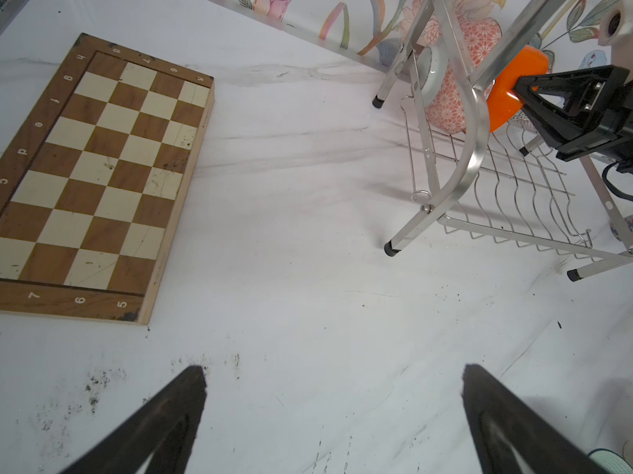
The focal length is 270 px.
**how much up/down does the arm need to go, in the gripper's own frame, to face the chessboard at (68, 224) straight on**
2 mm up

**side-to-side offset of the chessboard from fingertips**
200 mm left

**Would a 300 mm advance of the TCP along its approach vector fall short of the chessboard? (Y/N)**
N

